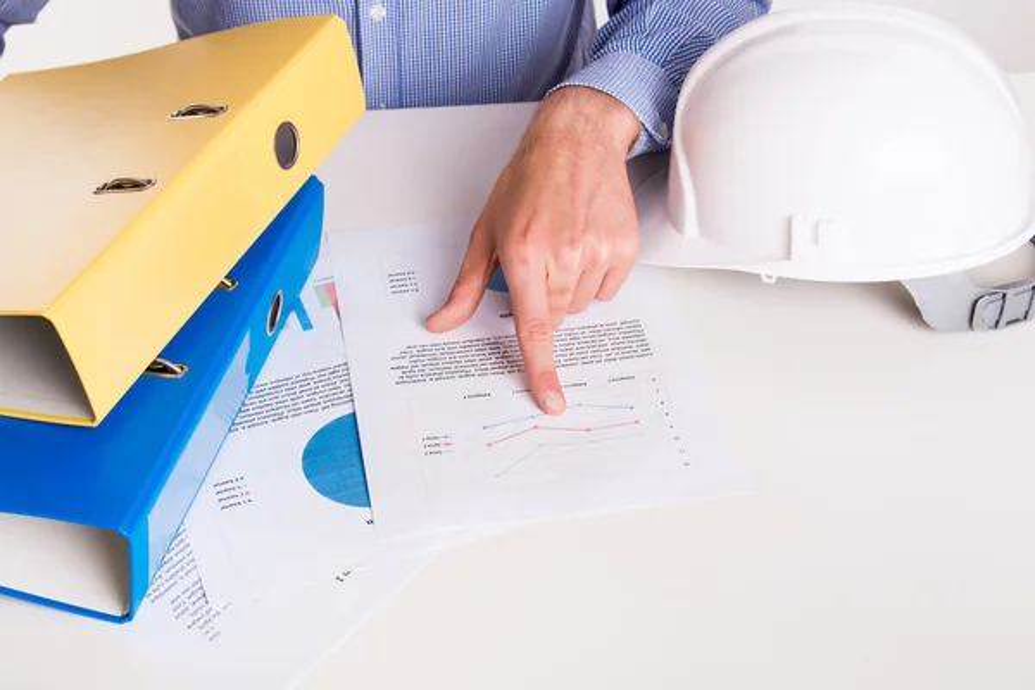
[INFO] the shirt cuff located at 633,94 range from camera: 1104 mm
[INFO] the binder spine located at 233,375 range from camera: 894 mm
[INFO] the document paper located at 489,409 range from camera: 939 mm
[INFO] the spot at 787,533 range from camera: 870 mm
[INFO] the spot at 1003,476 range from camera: 901 mm
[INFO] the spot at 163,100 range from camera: 923 mm
